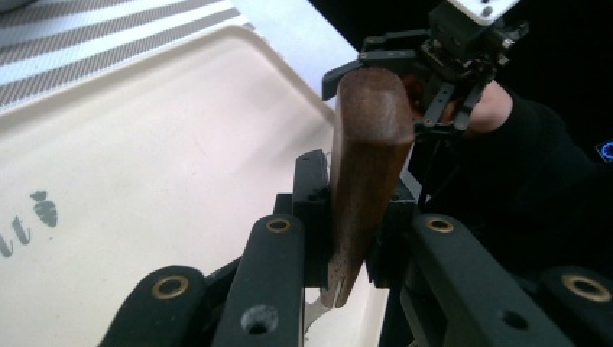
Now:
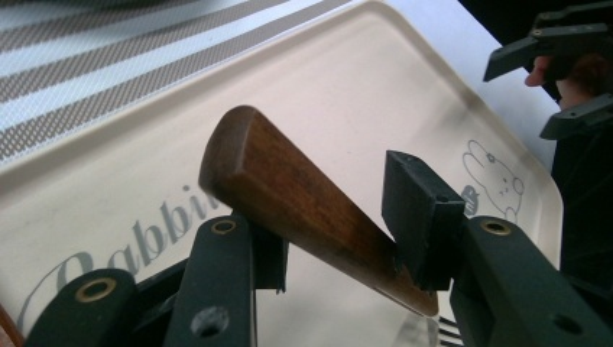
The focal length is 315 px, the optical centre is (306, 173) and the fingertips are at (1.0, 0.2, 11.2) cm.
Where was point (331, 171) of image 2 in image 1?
[174, 193]
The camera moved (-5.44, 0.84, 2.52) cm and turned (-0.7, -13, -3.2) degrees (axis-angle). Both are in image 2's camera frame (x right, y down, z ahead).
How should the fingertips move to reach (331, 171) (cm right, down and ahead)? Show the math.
In image 1: (174, 193)
Lens distortion: small
With the camera's turn undone = (174, 193) rotated by (0.7, 13, 3.2) degrees = (251, 183)
Disparity in x = 251 − 331 = -80 px
Pixels from centre = 251 − 306 = -55 px
Depth = (focal length × move right − pixels from centre × move ahead) / disparity = (315 × (-5.44) − (-55) × 2.52) / (-80) = (-1713.6 − (-138.6)) / (-80) = -1575 / (-80) = 19.7 cm
Right of the camera = (x − centre x) × depth / focal length = (331 − 306) × 19.7 / 315 = 1.6 cm
Down from the camera = (y − centre y) × depth / focal length = (171 − 173) × 19.7 / 315 = -0.1 cm
From the fingertips = (right, down, depth) − fingertips = (1.6, -0.1, 19.7) − (1.0, 0.2, 11.2) = (0.6, -0.3, 8.5) cm
If I closed now, would that point be between the fingertips? no
